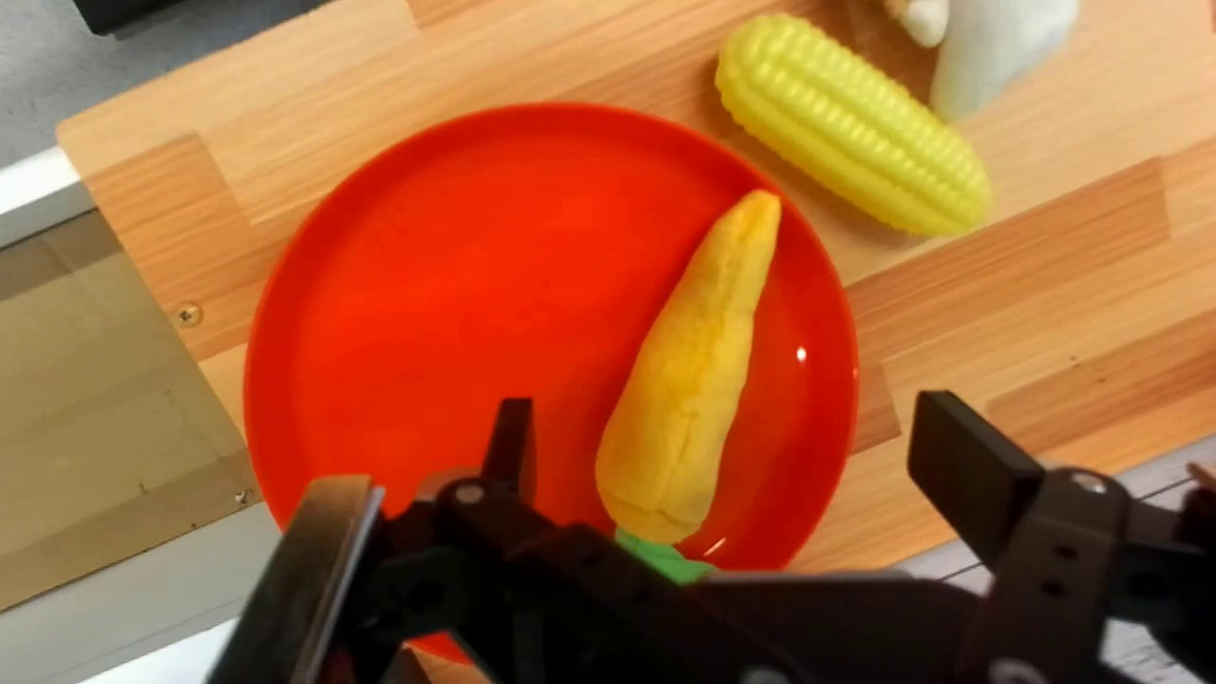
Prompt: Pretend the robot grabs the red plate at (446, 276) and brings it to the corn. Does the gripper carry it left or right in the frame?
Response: right

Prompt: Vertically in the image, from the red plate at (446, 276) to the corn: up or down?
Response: up

